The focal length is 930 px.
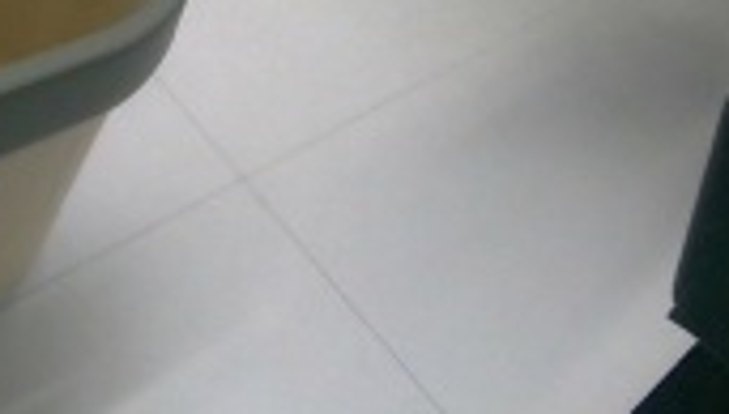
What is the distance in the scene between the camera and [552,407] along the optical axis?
25.0cm

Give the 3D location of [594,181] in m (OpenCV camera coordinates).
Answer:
(0.069, -0.008, 0.311)

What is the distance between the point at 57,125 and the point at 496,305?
0.16 meters

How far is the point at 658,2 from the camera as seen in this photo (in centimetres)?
39.4

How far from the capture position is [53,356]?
19.2cm

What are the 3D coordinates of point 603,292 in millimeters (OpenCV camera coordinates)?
(65, 24, 284)

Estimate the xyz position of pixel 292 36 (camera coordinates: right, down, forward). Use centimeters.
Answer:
(-2.3, -5.3, 28.8)

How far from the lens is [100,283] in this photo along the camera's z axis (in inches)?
8.17

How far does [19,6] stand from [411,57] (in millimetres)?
144

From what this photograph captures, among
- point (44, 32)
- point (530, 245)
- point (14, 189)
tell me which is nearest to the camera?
point (14, 189)

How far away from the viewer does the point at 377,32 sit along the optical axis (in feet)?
1.01

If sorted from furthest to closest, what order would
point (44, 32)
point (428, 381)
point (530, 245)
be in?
1. point (530, 245)
2. point (428, 381)
3. point (44, 32)

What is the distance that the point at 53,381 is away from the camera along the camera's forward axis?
189 mm

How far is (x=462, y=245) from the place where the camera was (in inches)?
10.60

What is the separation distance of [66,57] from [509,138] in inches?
7.74

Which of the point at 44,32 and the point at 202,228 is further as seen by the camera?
the point at 202,228

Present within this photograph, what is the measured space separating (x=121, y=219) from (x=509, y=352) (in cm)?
10.7

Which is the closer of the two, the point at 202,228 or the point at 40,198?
the point at 40,198

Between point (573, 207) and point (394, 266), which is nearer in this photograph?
point (394, 266)

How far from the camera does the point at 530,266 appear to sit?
10.88 inches

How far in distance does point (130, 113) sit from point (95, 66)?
0.368 ft

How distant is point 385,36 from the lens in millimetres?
308

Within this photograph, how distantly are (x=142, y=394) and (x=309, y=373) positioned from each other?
0.138 feet
